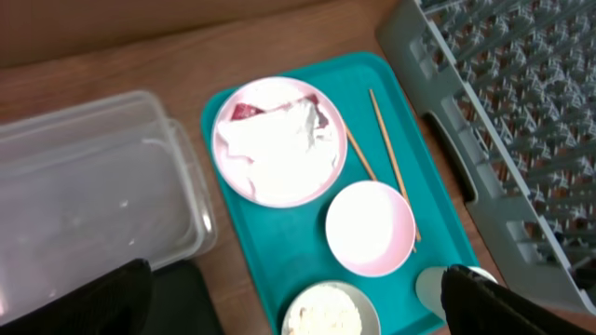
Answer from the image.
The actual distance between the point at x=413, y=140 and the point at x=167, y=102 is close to 371 millimeters.
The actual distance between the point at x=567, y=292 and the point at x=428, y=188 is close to 202 millimeters.
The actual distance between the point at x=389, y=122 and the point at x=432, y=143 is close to 78 millimeters.
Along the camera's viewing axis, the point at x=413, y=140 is 466 millimeters out.
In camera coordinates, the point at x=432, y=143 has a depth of 479 millimeters.
